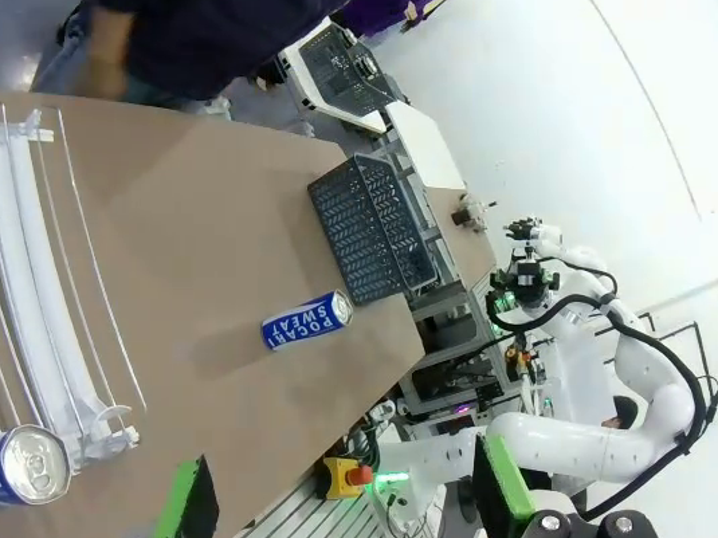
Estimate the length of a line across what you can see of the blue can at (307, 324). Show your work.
Physical size ≈ 4.8 cm
Endpoints: (300, 306), (313, 337)
Size in pixels = √((313 - 300)² + (337 - 306)²) = 34 px
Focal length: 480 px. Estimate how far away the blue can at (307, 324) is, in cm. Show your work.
Distance from the camera = focal length × physical size / size in pixels = 480 × 4.8 / 34 = 67.8 cm
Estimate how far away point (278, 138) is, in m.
0.957
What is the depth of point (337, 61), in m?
1.250
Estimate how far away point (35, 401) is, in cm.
39.5
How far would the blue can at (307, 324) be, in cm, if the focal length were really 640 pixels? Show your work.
Distance from the camera = focal length × physical size / size in pixels = 640 × 4.8 / 34 = 90.4 cm
